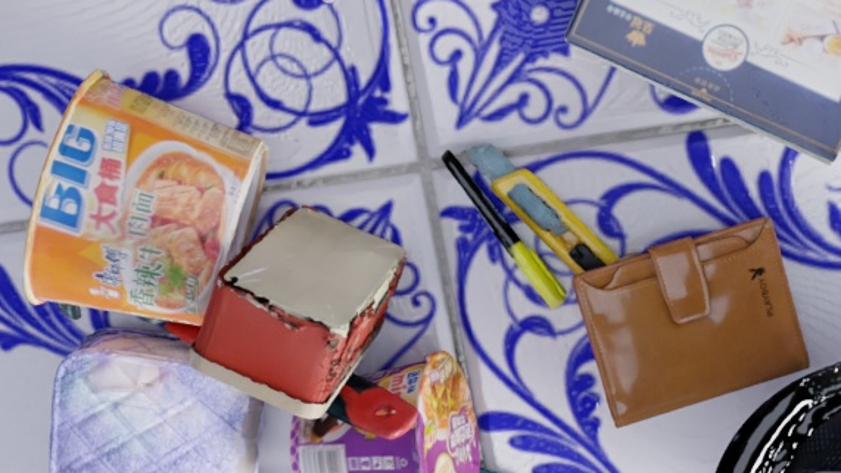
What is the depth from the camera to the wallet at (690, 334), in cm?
85.2
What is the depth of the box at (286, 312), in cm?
81.5
